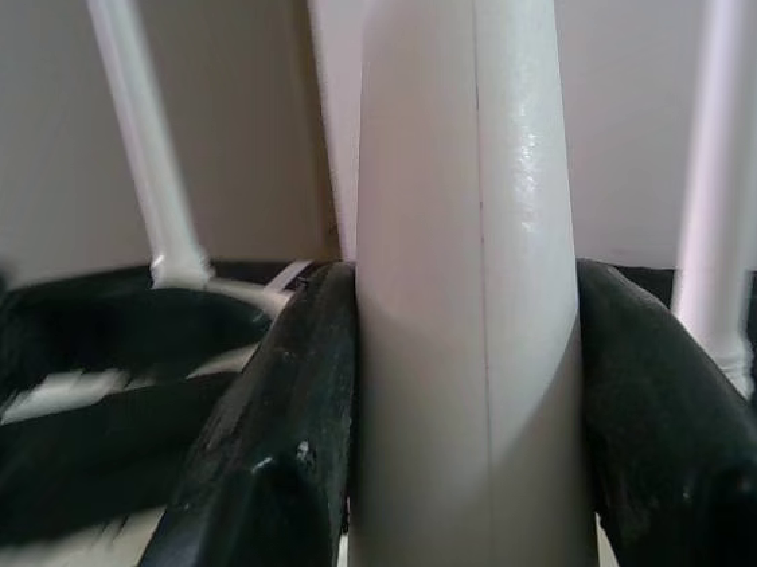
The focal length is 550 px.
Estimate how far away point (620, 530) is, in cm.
6.1
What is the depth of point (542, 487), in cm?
6.8
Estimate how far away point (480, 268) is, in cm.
7.0
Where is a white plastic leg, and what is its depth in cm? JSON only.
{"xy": [472, 466], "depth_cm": 6.7}
